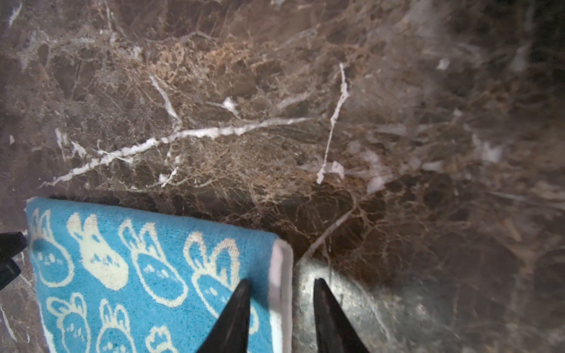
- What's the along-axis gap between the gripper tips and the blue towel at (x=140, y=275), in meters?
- I'd say 0.041 m.
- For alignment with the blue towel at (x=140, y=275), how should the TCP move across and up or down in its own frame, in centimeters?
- Move 10.5 cm to the left and 4.2 cm down.
